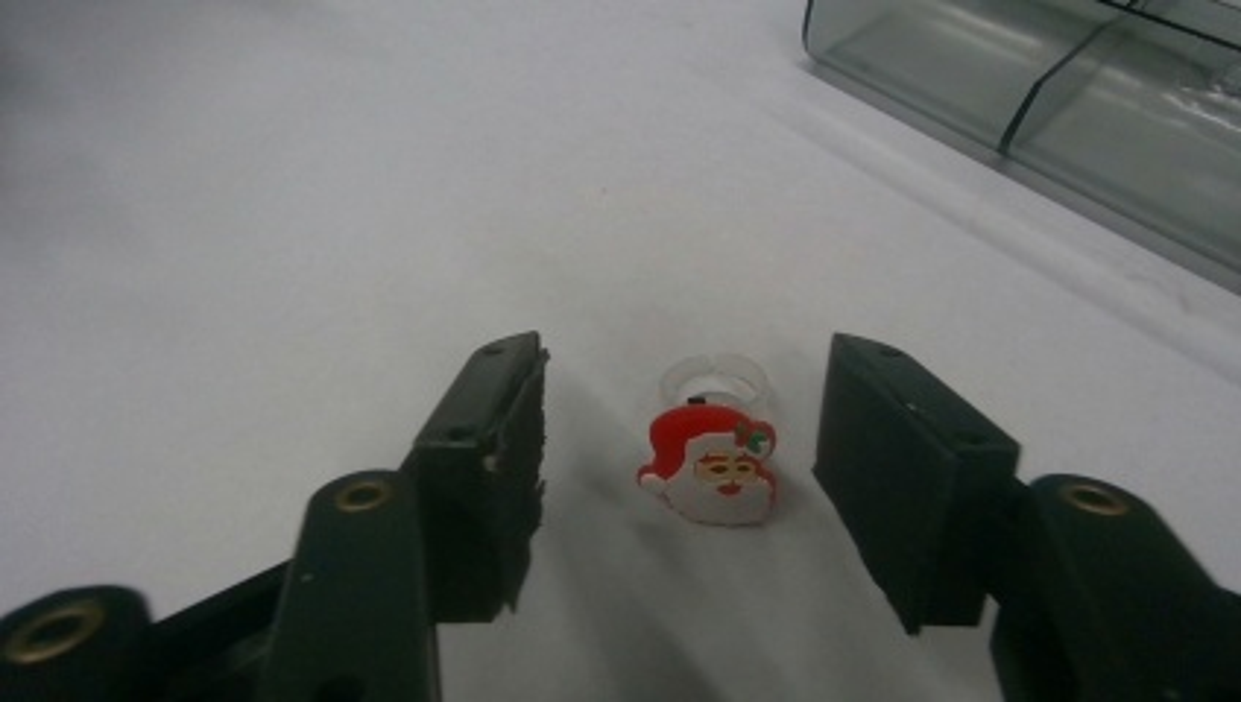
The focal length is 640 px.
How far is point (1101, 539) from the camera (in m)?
0.06
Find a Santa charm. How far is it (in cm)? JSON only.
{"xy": [709, 475], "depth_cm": 10.1}
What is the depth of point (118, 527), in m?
0.11
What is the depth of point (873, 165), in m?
0.16
